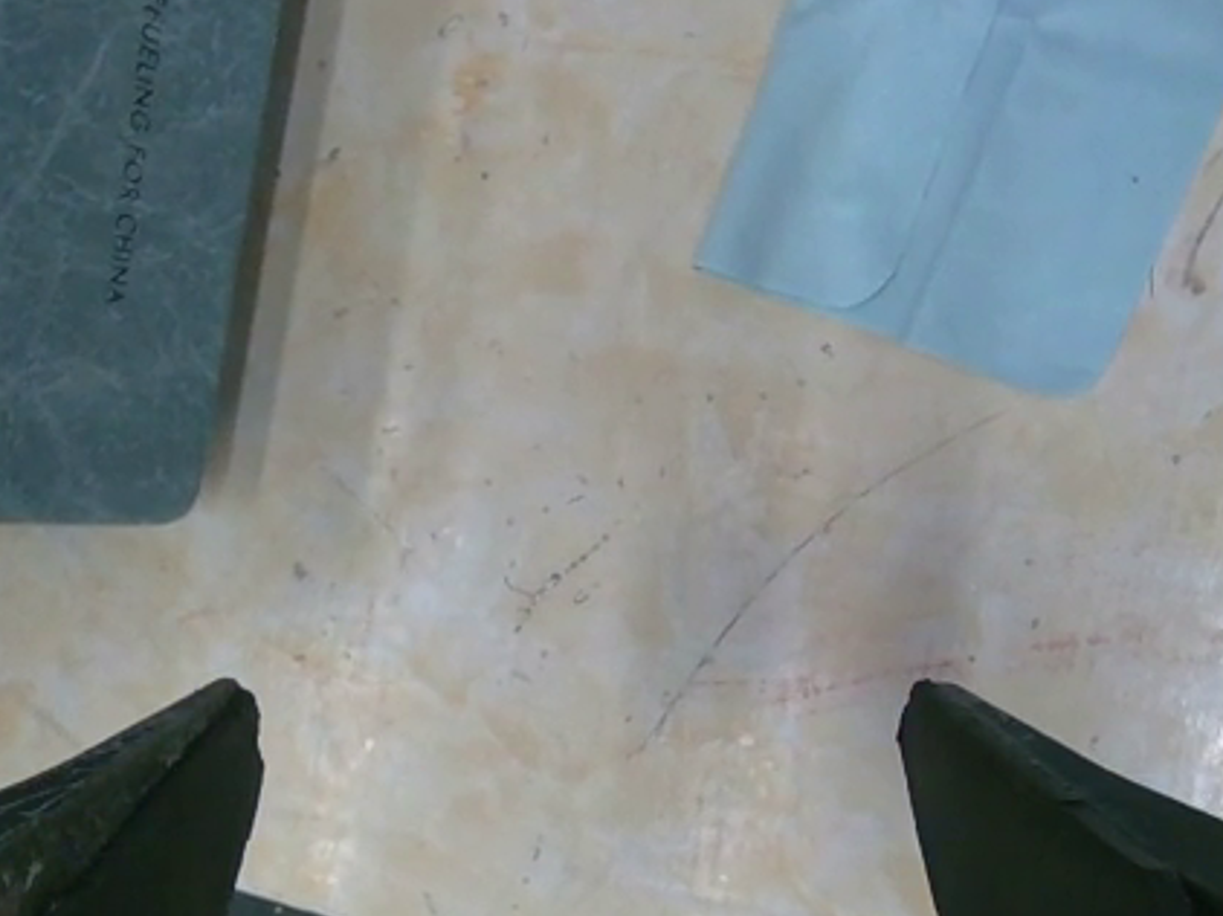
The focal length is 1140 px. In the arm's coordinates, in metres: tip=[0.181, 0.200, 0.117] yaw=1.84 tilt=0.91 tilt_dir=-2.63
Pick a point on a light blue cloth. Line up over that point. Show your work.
Light blue cloth: pixel (1018, 30)
Where the gripper would land: (742, 640)
Error right in the picture ≈ 0.058 m
Error up in the picture ≈ 0.126 m
Picture right, in the arm's axes = (cos(yaw), sin(yaw)) = (cos(1.84), sin(1.84)) = (-0.266, 0.964)
Picture up, in the arm's axes = (-sin(yaw), cos(yaw)) = (-0.964, -0.266)
Move = error right * picture right + error up * picture up = 0.058 * (-0.266, 0.964) + 0.126 * (-0.964, -0.266) = (-0.137, 0.022) m
Target = tip + move = (0.181, 0.200) + (-0.137, 0.022) = (0.044, 0.222) m
Length of the move = sqrt((-0.137)^2 + 0.022^2) = 0.139 m
Already lined up (within 0.02 m)? 0.139 >= 0.02, so no
